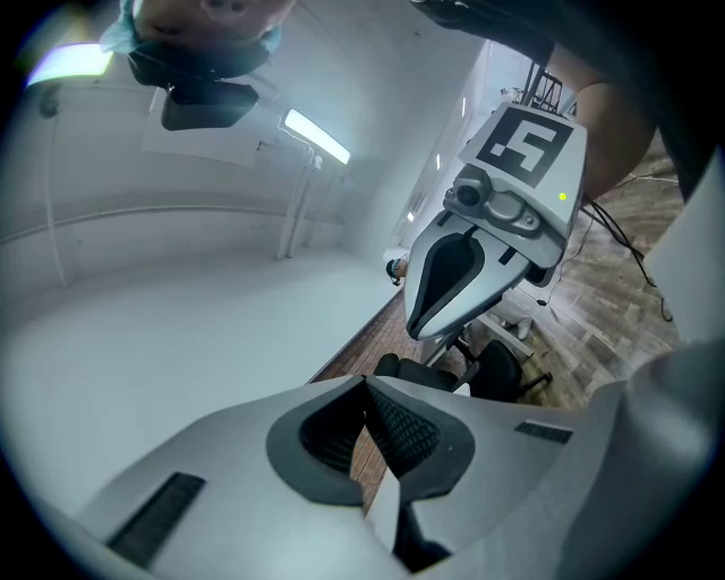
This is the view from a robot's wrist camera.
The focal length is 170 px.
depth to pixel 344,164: 204.0cm.
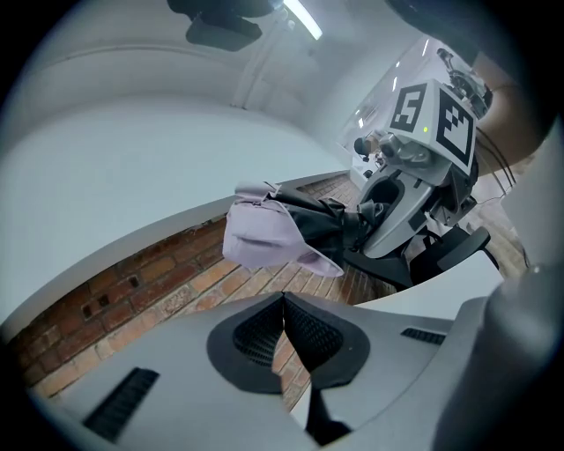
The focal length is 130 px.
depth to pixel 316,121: 225.1cm.
